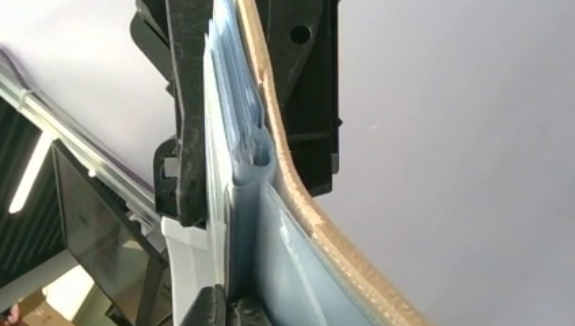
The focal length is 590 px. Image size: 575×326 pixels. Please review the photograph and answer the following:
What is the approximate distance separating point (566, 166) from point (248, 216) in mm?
575

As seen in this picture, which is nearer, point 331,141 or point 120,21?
point 331,141

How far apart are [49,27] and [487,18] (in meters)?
0.544

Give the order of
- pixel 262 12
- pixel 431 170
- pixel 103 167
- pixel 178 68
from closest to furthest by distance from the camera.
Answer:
pixel 178 68, pixel 262 12, pixel 431 170, pixel 103 167

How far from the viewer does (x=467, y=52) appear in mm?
631

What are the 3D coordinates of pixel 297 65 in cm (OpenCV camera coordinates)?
(0.3, -3.5, 22.3)

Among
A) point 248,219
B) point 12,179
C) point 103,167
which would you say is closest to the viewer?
point 248,219

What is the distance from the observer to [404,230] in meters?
0.706

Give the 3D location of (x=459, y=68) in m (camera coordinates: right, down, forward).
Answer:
(0.175, -0.095, 0.638)

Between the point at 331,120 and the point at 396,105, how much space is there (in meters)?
0.430

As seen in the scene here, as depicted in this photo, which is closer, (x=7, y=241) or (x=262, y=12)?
(x=262, y=12)

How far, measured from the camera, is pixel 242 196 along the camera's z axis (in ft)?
0.437

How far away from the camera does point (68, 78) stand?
2.621 ft

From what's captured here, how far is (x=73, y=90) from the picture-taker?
0.801 metres

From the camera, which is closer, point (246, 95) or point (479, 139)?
point (246, 95)

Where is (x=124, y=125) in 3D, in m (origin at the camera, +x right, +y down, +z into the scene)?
(-0.222, -0.050, 0.790)

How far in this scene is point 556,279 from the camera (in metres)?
0.664

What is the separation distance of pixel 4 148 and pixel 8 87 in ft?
9.508

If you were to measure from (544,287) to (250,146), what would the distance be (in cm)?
62.9

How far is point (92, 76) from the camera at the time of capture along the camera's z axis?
784 millimetres

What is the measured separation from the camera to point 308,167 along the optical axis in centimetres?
24.6

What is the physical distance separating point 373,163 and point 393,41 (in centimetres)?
13.7

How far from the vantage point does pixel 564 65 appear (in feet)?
1.987
